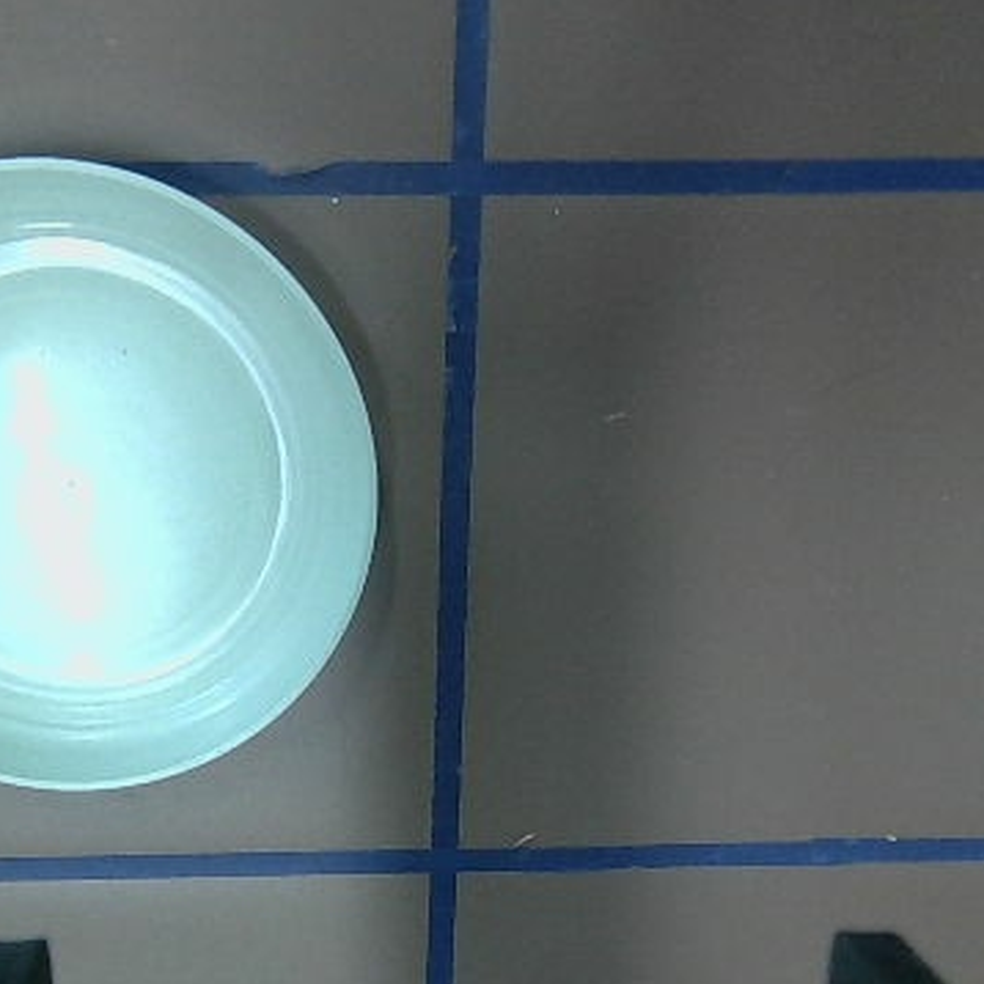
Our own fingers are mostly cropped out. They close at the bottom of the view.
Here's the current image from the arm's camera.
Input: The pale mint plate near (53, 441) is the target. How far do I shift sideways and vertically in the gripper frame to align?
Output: Left 4.4 in and up 2.0 in
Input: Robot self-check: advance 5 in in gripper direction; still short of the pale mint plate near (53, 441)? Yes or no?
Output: Yes
